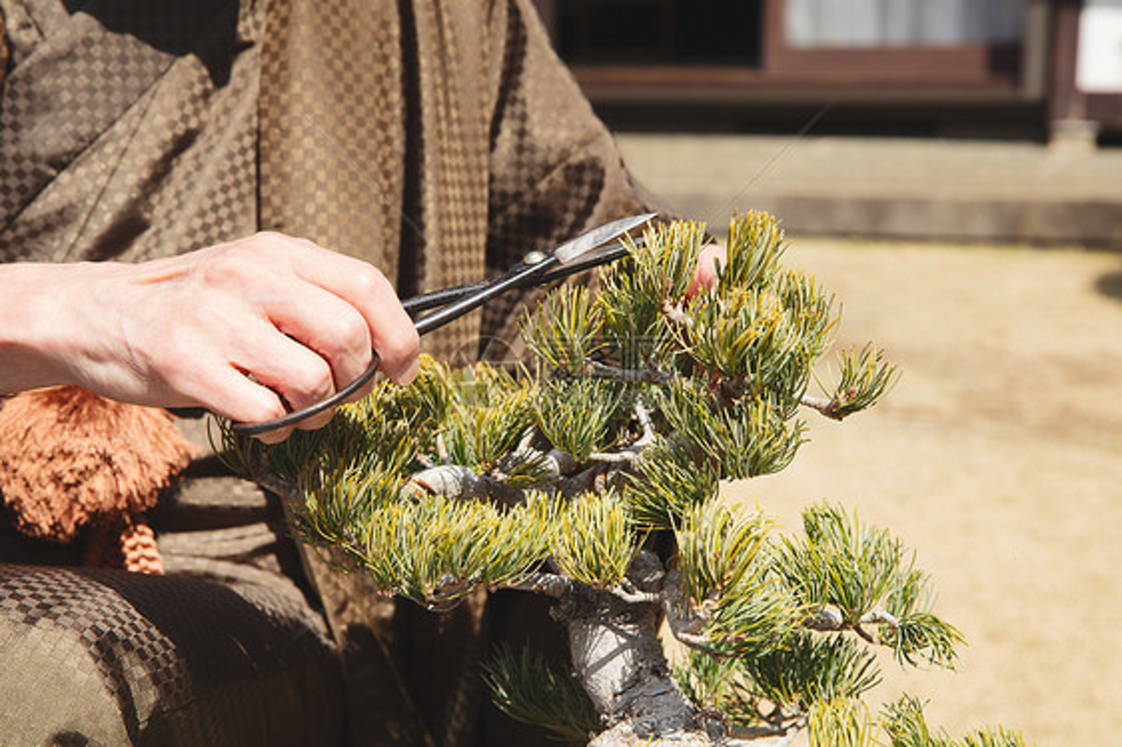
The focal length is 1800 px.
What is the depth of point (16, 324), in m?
0.701
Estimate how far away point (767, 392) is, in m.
0.677
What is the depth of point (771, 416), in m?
0.670
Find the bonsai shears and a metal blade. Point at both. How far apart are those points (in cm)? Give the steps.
Bonsai shears: pixel (476, 298), depth ≈ 68.9 cm
Metal blade: pixel (597, 236), depth ≈ 71.9 cm
Offset across the image ≈ 5.4 cm
Depth offset = 71.9 - 68.9 = 3.0 cm
Straight-line distance = √(offset across the image² + depth offset²) = √(5.4² + 3.0²) = 6.2 cm
